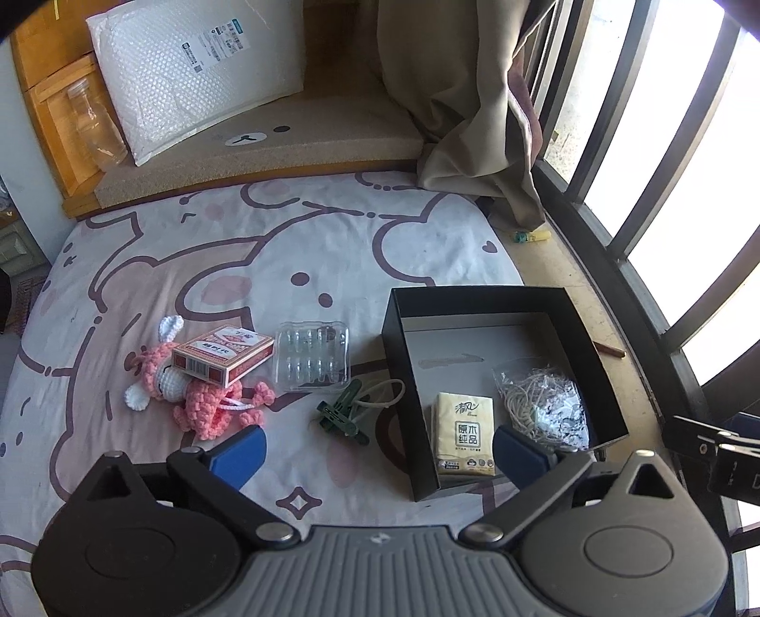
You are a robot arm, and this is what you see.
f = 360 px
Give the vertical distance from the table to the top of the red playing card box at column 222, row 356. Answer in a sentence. The top of the red playing card box at column 222, row 356 is 0.067 m above the table.
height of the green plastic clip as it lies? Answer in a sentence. As it sits, the green plastic clip is 0.034 m tall.
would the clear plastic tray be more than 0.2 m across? No
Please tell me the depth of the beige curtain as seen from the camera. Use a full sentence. The distance between the camera and the beige curtain comes out to 0.419 m.
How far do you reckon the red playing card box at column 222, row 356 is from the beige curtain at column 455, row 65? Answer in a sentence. Between the red playing card box at column 222, row 356 and the beige curtain at column 455, row 65, the distance is 0.537 m.
